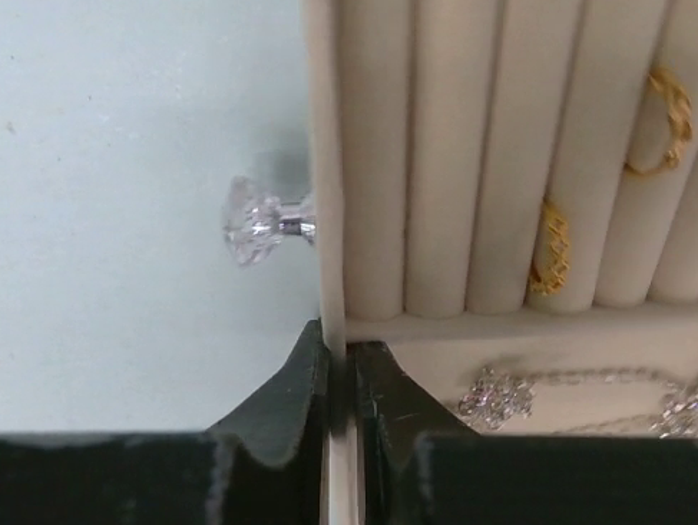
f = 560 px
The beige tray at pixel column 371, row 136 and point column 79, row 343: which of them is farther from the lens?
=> Point column 79, row 343
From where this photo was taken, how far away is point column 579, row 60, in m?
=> 0.121 m
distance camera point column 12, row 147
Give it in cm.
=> 11.8 cm
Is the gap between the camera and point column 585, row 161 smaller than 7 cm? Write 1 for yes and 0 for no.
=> 0
